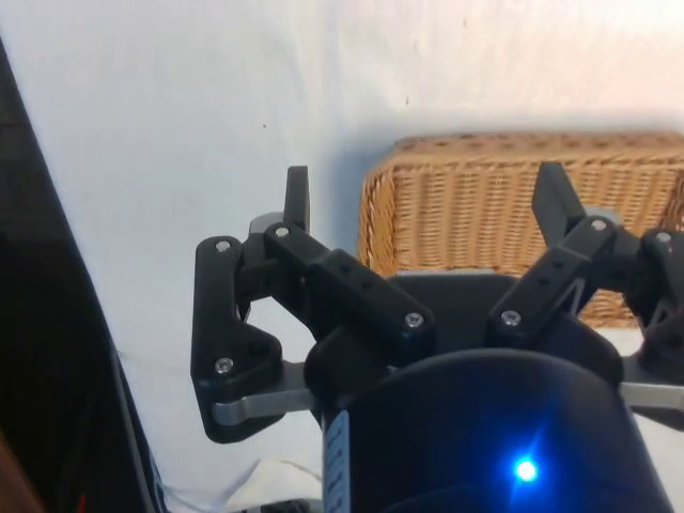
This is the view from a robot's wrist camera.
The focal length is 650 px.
Prompt: Report the point-to-point distance between the surface at [174, 295] and the basket at [512, 214]. Use cm.
Response: 32.9 centimetres.

Prompt: I'd like the distance from the camera to the surface at [49, 464]. Use cm.
Response: 113.0 centimetres.

Prompt: Of the two, the basket at [512, 214] and the surface at [68, 300], which is closest to the camera?
Response: The basket at [512, 214].

Prompt: Say the depth of the surface at [472, 253]. Use cm.
Response: 59.0 centimetres.

Prompt: Checking: how far is the surface at [174, 295] from my camera right now? Use cm.
Response: 63.8 centimetres.

